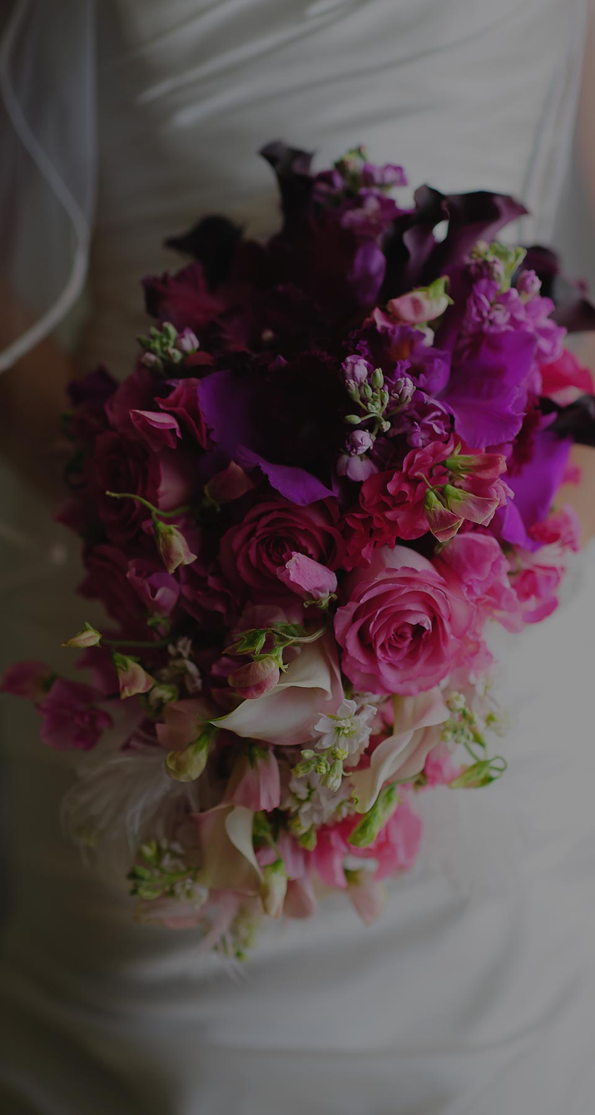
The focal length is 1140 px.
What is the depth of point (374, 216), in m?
0.551
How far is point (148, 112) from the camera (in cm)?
67.0
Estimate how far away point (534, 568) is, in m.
0.521
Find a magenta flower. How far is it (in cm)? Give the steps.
Location: (72, 716)
Endpoints: (61, 679), (83, 751)
Apparent span = √((83 - 61)² + (751 - 679)²) = 75 px
Real span ≈ 3.5 cm
Distance = focal length · real span / apparent span = 1140 · 3.5 / 75 = 53.2 cm
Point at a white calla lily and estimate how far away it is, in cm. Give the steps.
Location: (402, 746)
Endpoints: (356, 811), (440, 691)
Apparent span = √((440 - 356)² + (811 - 691)²) = 146 px
Real span ≈ 6.0 cm
Distance = focal length · real span / apparent span = 1140 · 6.0 / 146 = 46.8 cm
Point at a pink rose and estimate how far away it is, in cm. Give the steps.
Location: (401, 624)
Endpoints: (390, 692), (412, 551)
Apparent span = √((412 - 390)² + (692 - 551)²) = 143 px
Real span ≈ 5.6 cm
Distance = focal length · real span / apparent span = 1140 · 5.6 / 143 = 44.6 cm
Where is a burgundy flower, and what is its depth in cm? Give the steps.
Location: (278, 544)
Endpoints: (224, 570), (337, 516)
Apparent span = √((337 - 224)² + (570 - 516)²) = 125 px
Real span ≈ 5.1 cm
Distance = focal length · real span / apparent span = 1140 · 5.1 / 125 = 46.5 cm
